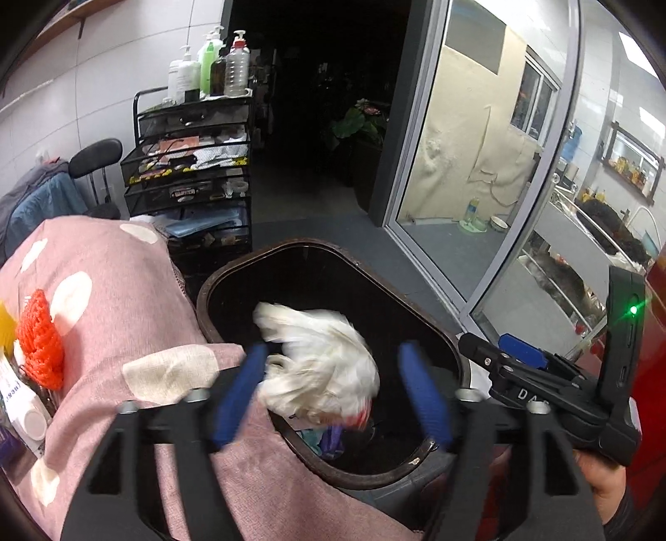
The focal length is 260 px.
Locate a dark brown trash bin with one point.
(233, 270)
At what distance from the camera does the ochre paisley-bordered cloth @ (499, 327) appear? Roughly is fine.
I can't find the ochre paisley-bordered cloth in this picture.
